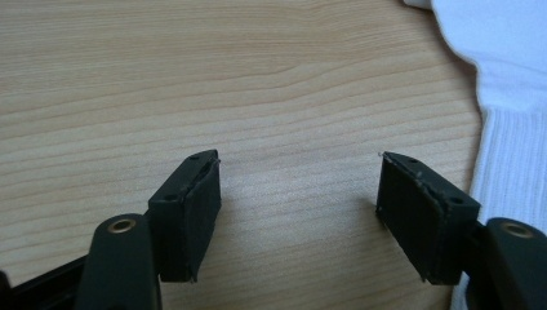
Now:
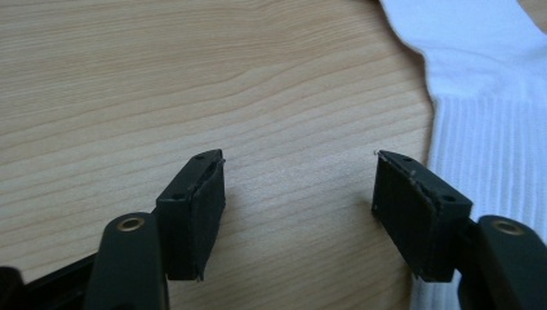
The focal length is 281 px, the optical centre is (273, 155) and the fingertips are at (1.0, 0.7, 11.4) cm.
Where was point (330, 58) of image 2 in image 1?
[380, 62]
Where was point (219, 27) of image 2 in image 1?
[272, 24]
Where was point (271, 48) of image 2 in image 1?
[322, 47]
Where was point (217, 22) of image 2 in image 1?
[270, 19]
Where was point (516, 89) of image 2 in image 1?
out of view
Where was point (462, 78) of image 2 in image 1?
[515, 91]
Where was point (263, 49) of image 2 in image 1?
[314, 48]
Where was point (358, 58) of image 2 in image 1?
[407, 64]
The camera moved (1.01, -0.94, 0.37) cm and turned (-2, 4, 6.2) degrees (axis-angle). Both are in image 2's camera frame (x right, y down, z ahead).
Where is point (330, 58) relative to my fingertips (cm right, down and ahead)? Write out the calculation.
Same point in image 1: (380, 62)
Lens distortion: small
Without the rotation = (380, 62) rotated by (2, -4, -6.2) degrees = (348, 43)
Disparity in x = 348 - 330 = 18 px
Pixels from centre = 348 - 273 = 75 px
Depth = (focal length * move right - pixels from centre * move ahead) / disparity = (281 * 1.01 - 75 * 0.37) / 18 = (283.81 - 27.75) / 18 = 256.06 / 18 = 14.2 cm
Right of the camera = (x - centre x) * depth / focal length = (330 - 273) * 14.2 / 281 = 2.9 cm
Down from the camera = (y - centre y) * depth / focal length = (58 - 155) * 14.2 / 281 = -4.9 cm
Offset = (right, down, depth) - fingertips = (2.9, -4.9, 14.2) - (1.0, 0.7, 11.4) = (1.9, -5.6, 2.8) cm
Between the fingers? no
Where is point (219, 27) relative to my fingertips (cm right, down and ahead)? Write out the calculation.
Same point in image 1: (272, 24)
Lens distortion: small
Without the rotation = (272, 24) rotated by (2, -4, -6.2) degrees = (237, 13)
Disparity in x = 237 - 219 = 18 px
Pixels from centre = 237 - 273 = -36 px
Depth = (focal length * move right - pixels from centre * move ahead) / disparity = (281 * 1.01 - (-36) * 0.37) / 18 = (283.81 - (-13.32)) / 18 = 297.13 / 18 = 16.5 cm
Right of the camera = (x - centre x) * depth / focal length = (219 - 273) * 16.5 / 281 = -3.2 cm
Down from the camera = (y - centre y) * depth / focal length = (27 - 155) * 16.5 / 281 = -7.5 cm
Offset = (right, down, depth) - fingertips = (-3.2, -7.5, 16.5) - (1.0, 0.7, 11.4) = (-4.2, -8.2, 5.1) cm
Between the fingers? no
